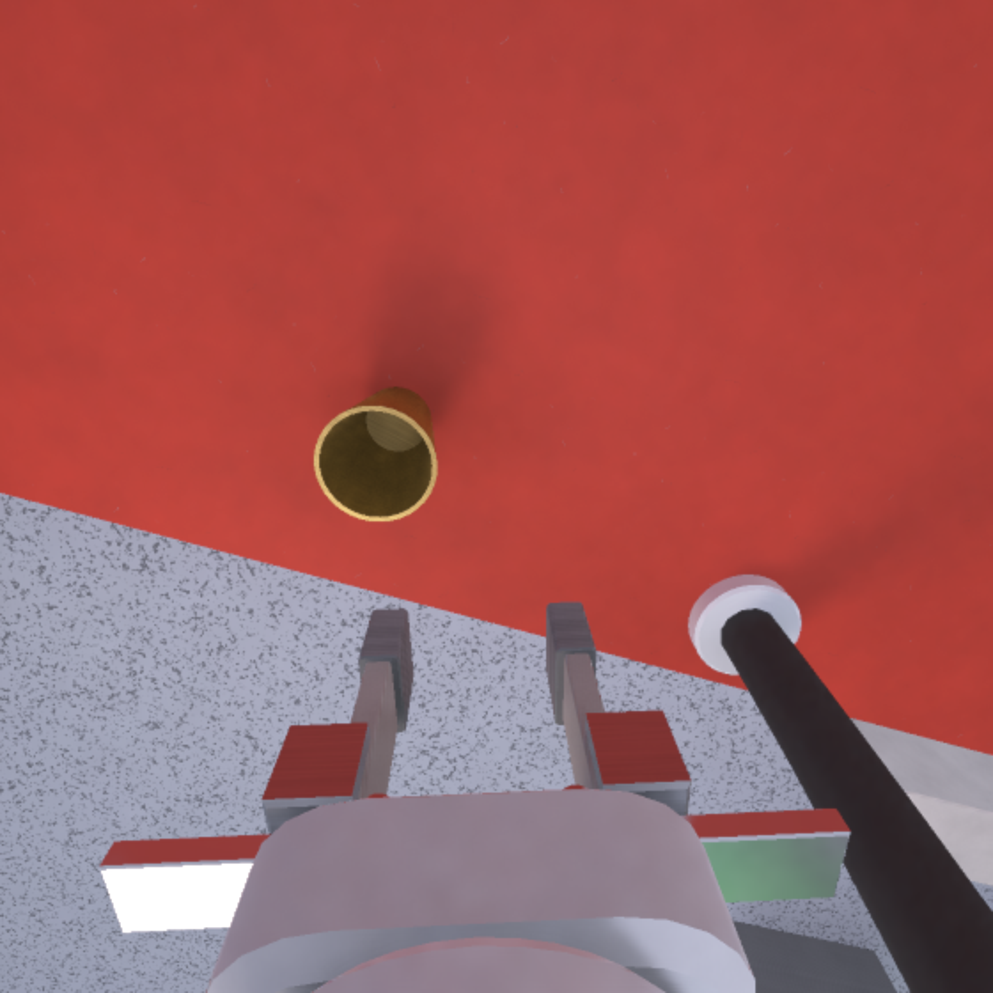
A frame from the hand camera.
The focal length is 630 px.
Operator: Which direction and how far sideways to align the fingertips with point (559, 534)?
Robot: 6.6 cm to the right
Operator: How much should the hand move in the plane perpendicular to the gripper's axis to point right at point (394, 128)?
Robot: 5.1 cm to the left and 17.9 cm up
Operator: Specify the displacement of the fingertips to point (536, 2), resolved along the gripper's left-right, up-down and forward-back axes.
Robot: 3.9 cm to the right, 24.6 cm up and 30.4 cm forward
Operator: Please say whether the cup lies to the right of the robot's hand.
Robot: no
